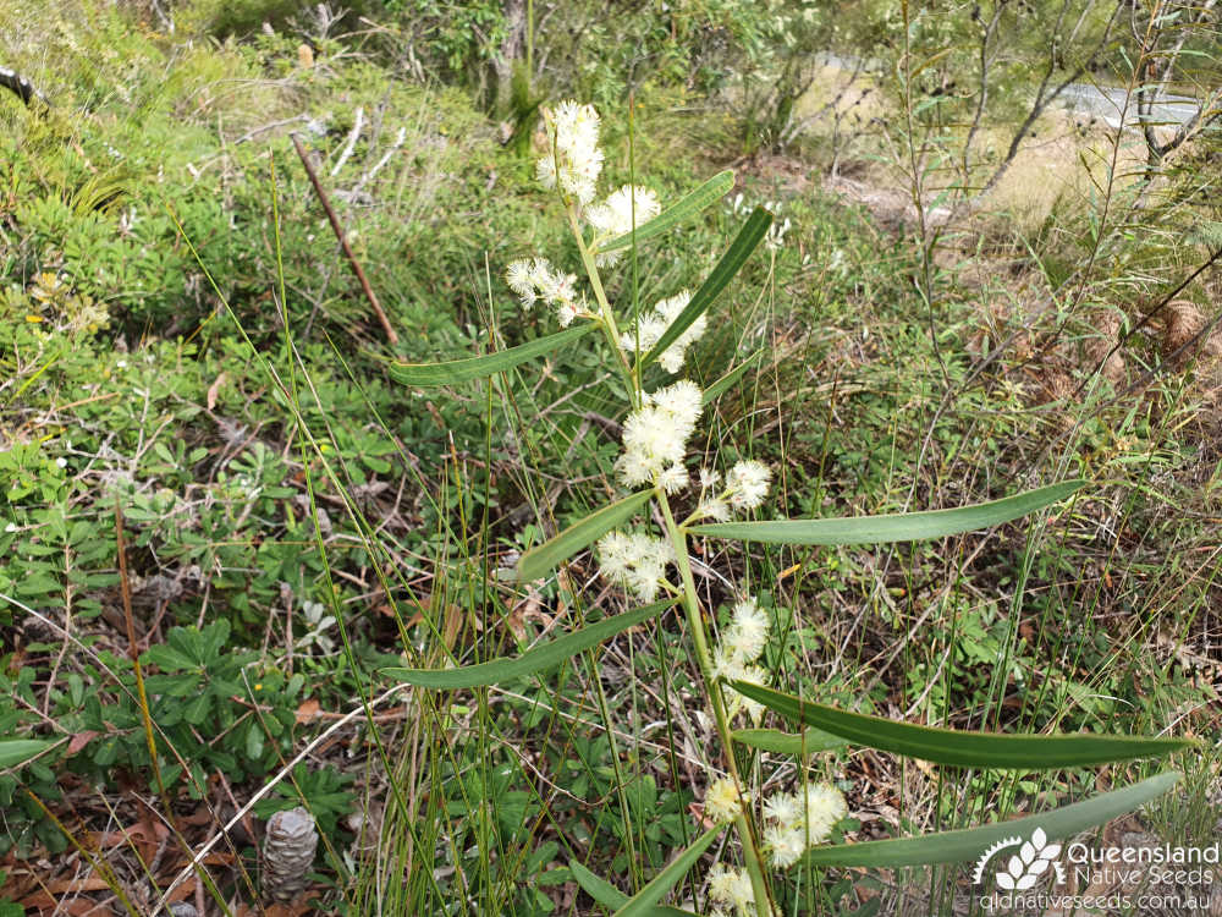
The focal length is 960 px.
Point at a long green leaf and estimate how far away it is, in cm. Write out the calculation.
Position in the image: (962, 740)
Edge pixels: (735, 688), (1189, 743)
Size in the image = sqrt((1189 - 735)**2 + (743 - 688)**2) = 457 px
True size ~ 11.5 cm
Depth = focal length * true size / size in the image = 960 * 11.5 / 457 = 24.2 cm
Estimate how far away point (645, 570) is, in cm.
31.0
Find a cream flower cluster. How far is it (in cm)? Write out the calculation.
Position in the image: (743, 654)
Edge pixels: (736, 715), (747, 598)
Size in the image = sqrt((747 - 736)**2 + (715 - 598)**2) = 118 px
True size ~ 3.8 cm
Depth = focal length * true size / size in the image = 960 * 3.8 / 118 = 30.9 cm
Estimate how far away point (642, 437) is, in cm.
30.4
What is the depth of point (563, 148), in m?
0.33
